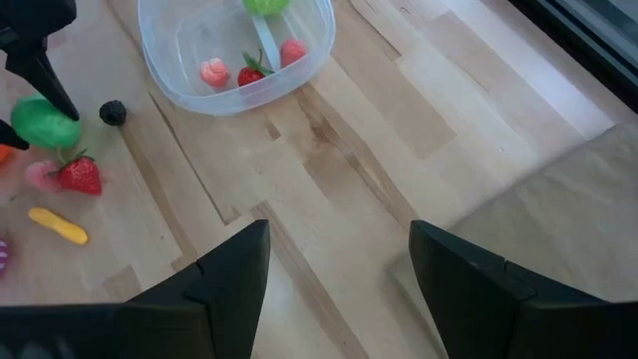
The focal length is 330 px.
Can you work out the 3D position of the dark berry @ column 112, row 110 relative to the camera? Please use x right, y down, z forward and give the numbers in centimeters. (-19.9, -6.8, 31.2)
